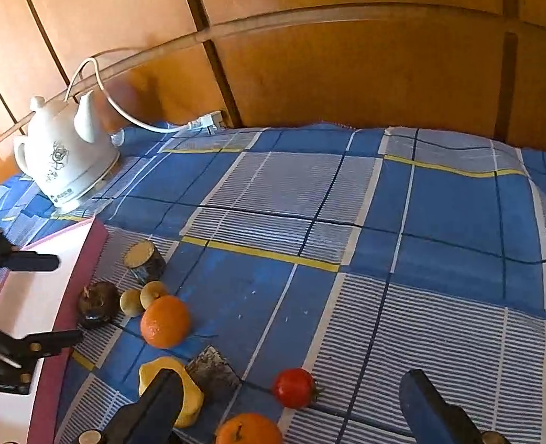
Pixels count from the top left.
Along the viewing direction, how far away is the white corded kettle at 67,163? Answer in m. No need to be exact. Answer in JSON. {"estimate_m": 0.42}
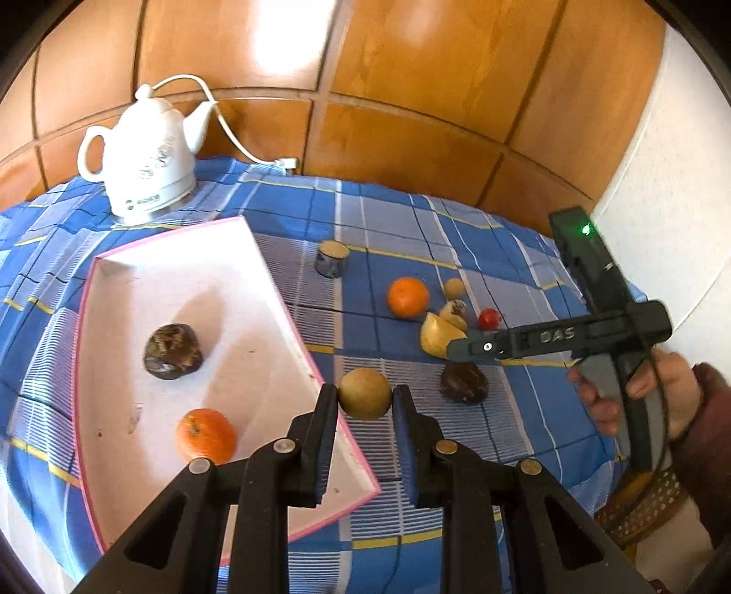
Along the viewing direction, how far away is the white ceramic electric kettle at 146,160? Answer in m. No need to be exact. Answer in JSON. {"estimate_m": 0.23}
